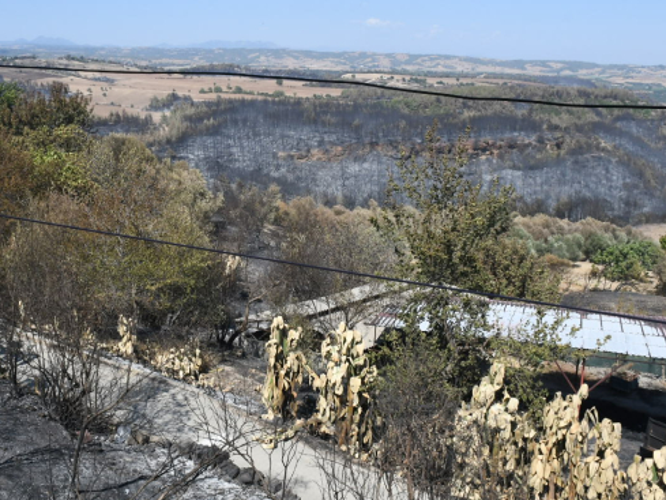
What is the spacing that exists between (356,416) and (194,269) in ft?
25.1

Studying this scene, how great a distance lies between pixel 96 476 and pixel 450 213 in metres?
7.12

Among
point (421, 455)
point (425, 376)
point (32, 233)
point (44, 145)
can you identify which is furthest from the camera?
point (44, 145)

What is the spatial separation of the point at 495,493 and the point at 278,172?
53174 mm

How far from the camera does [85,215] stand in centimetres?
1806

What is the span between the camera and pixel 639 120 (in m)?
79.2

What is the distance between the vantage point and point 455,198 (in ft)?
43.3

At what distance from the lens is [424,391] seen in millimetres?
10907

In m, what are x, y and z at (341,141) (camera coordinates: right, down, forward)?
(0.70, -9.75, 68.20)

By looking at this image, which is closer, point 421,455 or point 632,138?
point 421,455

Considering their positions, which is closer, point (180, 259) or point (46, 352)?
point (46, 352)

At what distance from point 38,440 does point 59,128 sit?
22917 mm

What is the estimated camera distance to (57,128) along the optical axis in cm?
3052

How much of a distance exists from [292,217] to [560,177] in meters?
33.8

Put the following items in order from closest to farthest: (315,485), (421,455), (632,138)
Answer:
1. (421,455)
2. (315,485)
3. (632,138)

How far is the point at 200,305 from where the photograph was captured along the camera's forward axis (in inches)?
761

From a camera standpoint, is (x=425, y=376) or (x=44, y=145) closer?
(x=425, y=376)

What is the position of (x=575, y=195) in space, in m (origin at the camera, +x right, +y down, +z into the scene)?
(18.16, -4.13, 58.87)

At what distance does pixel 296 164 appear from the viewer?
6184cm

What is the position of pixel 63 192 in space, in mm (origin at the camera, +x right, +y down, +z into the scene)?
(-8736, -1850, 24112)

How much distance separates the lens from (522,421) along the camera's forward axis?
10.5 metres

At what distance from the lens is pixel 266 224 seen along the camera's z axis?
36.0 m

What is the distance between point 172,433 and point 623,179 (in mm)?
58712
